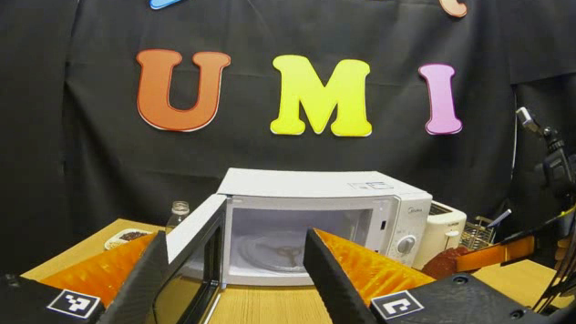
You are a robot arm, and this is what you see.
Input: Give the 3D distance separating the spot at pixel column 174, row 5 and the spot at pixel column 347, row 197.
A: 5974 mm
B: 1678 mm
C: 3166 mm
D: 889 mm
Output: D
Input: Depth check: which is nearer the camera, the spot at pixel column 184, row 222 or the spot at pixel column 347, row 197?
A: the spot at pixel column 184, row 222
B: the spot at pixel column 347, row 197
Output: A
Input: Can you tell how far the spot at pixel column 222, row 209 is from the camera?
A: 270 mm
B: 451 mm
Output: B
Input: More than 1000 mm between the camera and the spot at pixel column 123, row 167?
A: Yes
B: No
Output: B
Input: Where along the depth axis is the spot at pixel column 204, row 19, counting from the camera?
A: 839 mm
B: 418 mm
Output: A
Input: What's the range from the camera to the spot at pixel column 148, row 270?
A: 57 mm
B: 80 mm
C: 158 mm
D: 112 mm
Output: D
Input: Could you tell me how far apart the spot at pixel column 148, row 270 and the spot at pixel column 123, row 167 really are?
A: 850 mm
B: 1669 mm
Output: A
